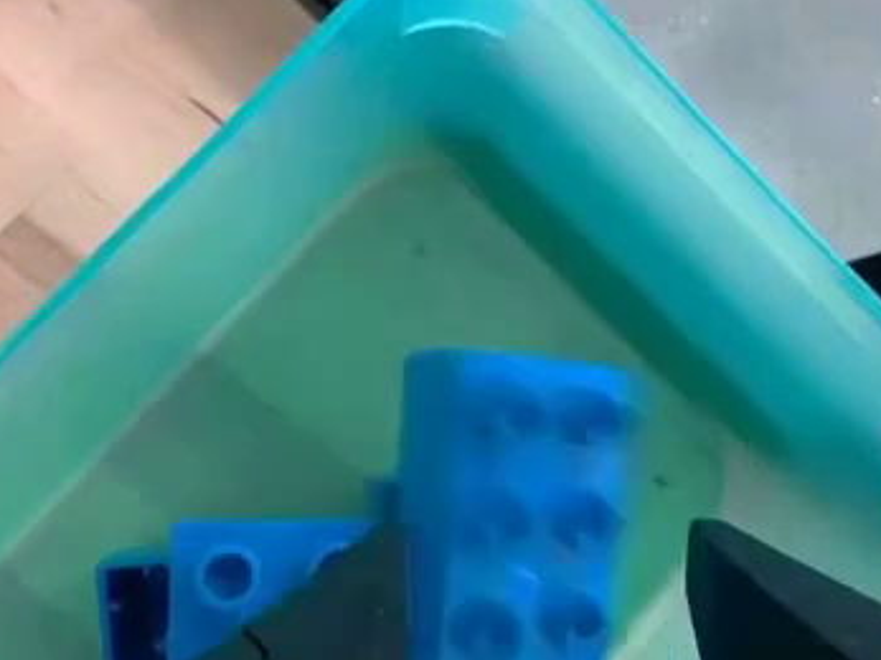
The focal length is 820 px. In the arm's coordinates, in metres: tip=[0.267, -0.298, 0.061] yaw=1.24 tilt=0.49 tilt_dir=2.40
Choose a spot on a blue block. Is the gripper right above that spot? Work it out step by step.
Blue block: at (516, 587)
Where the gripper would land: (540, 546)
Error right in the picture ≈ -0.004 m
Error up in the picture ≈ -0.006 m
Picture right, in the arm's axes = (cos(yaw), sin(yaw)) = (cos(1.24), sin(1.24)) = (0.325, 0.946)
Picture up, in the arm's axes = (-sin(yaw), cos(yaw)) = (-0.946, 0.325)
Move = error right * picture right + error up * picture up = -0.004 * (0.325, 0.946) + (-0.006) * (-0.946, 0.325) = (0.004, -0.006) m
New position = tip + move = (0.267, -0.298) + (0.004, -0.006) = (0.271, -0.304) m
Distance to move = sqrt(0.004^2 + (-0.006)^2) = 0.007 m
Lined up (within 0.02 m)? 0.007 < 0.02, so yes
